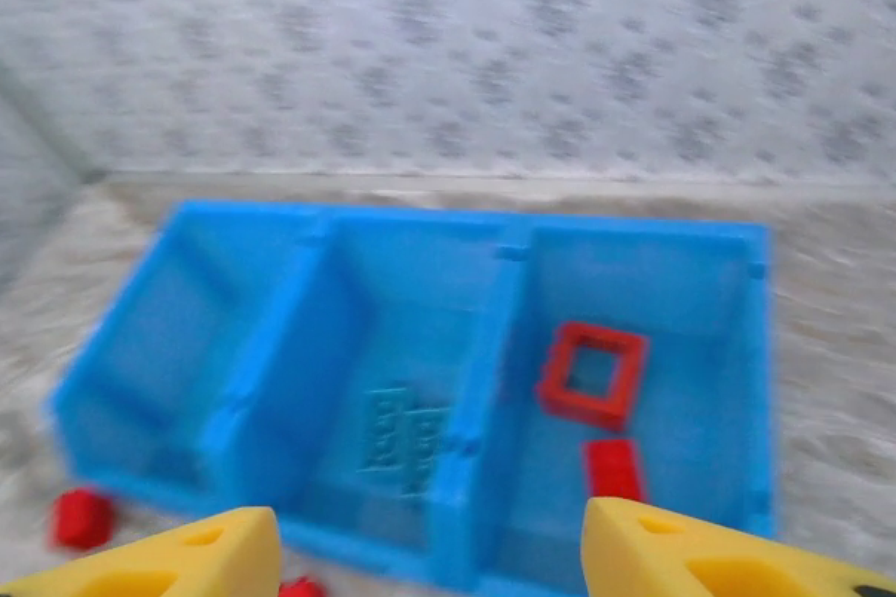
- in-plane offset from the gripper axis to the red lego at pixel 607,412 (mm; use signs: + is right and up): [123, -156]
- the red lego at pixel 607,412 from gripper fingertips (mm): 321
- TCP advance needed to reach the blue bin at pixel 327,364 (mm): 322
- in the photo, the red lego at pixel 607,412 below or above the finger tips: above
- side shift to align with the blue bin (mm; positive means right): -75
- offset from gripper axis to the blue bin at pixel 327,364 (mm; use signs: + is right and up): [-75, -160]
